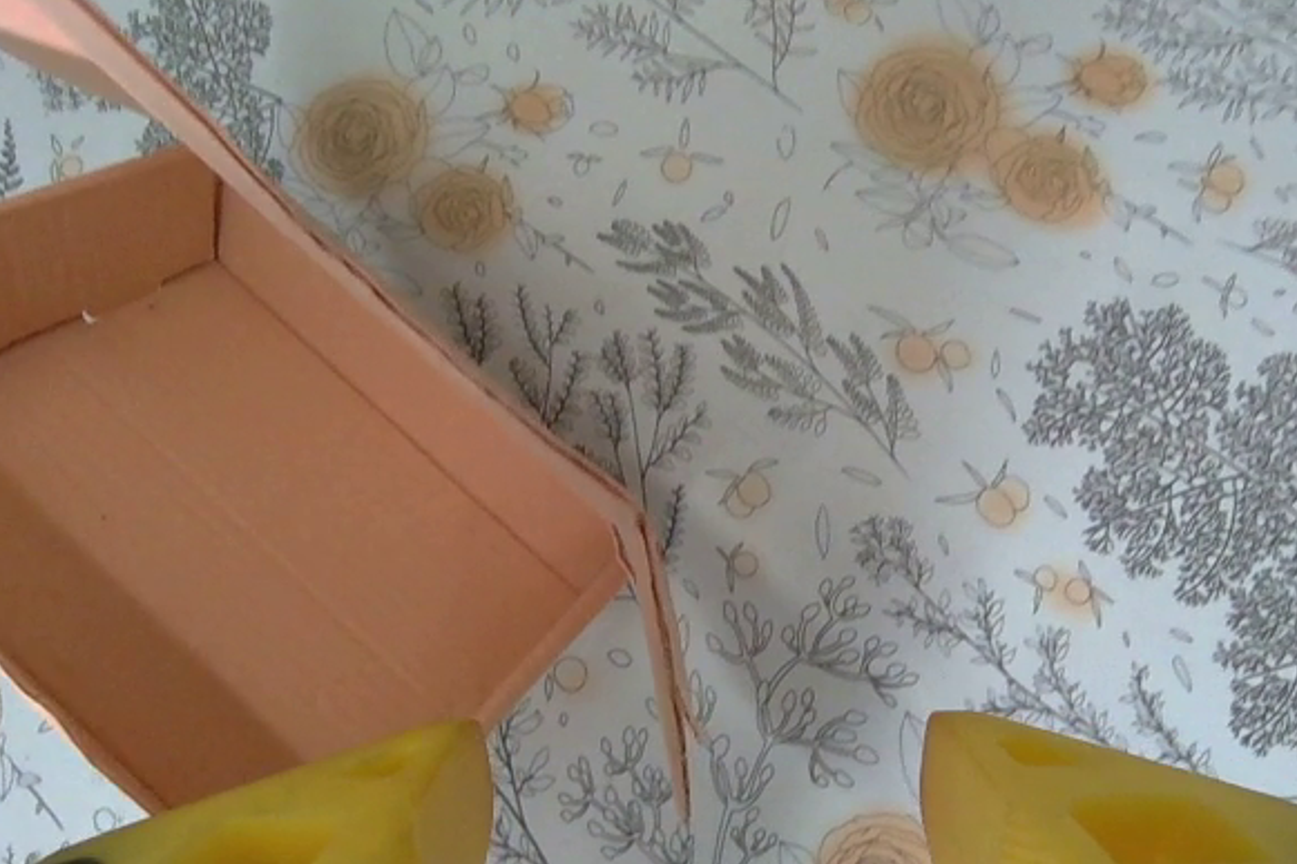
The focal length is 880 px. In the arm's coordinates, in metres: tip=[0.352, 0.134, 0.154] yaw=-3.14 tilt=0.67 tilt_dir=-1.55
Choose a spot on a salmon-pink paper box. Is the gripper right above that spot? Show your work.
Salmon-pink paper box: pixel (275, 539)
Where the gripper would land: (710, 682)
Gap right in the image ~ -0.103 m
Gap up in the image ~ 0.036 m
Image right, in the arm's axes = (cos(yaw), sin(yaw)) = (cos(-3.14), sin(-3.14)) = (-1.000, -0.002)
Image up, in the arm's axes = (-sin(yaw), cos(yaw)) = (0.002, -1.000)
Move = gap right * image right + gap up * image up = -0.103 * (-1.000, -0.002) + 0.036 * (0.002, -1.000) = (0.103, -0.036) m
Target = tip + move = (0.352, 0.134) + (0.103, -0.036) = (0.455, 0.098) m
Distance to move = sqrt(0.103**2 + (-0.036)**2) = 0.109 m
Lined up (within 0.02 m)? 0.109 >= 0.02, so no
